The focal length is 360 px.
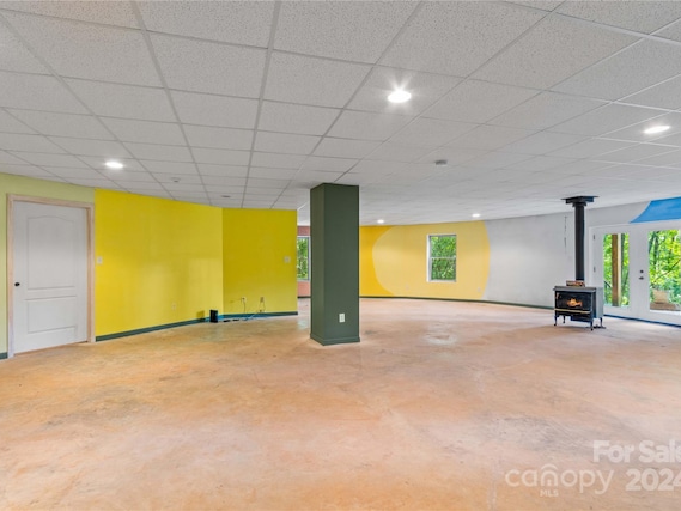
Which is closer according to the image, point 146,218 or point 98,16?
point 98,16

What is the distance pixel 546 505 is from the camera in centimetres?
194

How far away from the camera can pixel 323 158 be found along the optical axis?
13.4ft

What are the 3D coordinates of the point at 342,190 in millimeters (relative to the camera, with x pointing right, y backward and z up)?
(32, -5455, 991)

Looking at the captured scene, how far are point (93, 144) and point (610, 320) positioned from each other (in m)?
9.58

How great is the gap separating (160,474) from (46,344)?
4.37m

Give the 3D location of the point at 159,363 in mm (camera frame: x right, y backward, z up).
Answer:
(-2288, -4457, -1361)

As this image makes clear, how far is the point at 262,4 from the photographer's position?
162 centimetres

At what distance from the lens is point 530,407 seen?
3170mm

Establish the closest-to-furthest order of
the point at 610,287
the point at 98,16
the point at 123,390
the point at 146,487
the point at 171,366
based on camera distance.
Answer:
the point at 98,16
the point at 146,487
the point at 123,390
the point at 171,366
the point at 610,287

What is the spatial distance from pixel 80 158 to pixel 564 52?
4.65 metres

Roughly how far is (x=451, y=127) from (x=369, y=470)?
2.77 meters

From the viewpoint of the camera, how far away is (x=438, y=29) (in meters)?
1.83

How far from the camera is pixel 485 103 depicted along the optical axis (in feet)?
8.84

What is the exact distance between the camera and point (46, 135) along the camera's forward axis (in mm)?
3256

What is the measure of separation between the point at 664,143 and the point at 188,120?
183 inches

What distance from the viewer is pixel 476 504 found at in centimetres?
193

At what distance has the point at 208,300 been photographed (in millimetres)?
7626

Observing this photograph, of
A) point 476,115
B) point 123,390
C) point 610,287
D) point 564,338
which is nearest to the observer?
point 476,115

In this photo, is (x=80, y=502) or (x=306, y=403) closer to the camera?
(x=80, y=502)

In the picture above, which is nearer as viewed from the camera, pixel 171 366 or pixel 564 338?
pixel 171 366

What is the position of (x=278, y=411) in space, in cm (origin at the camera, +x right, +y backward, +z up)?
(-54, -305, -134)

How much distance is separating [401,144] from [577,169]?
8.97 ft
